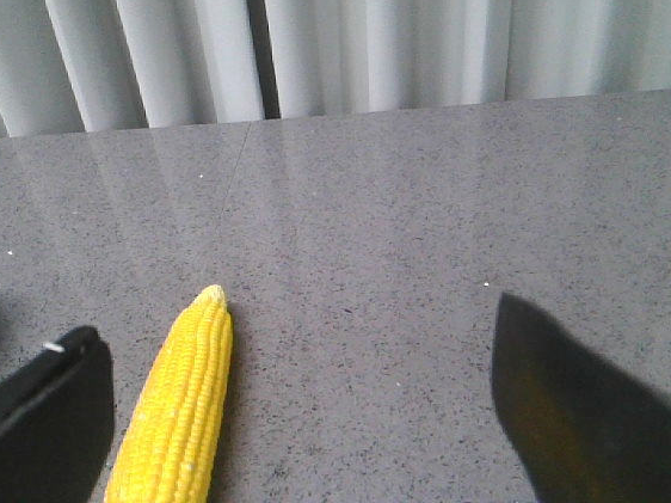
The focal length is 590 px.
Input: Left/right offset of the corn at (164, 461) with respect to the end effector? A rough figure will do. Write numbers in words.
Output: Seven centimetres to the left
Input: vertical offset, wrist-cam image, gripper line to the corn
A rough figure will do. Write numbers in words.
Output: Fifteen centimetres down
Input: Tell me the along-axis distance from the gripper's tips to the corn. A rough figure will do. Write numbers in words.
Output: Thirteen centimetres
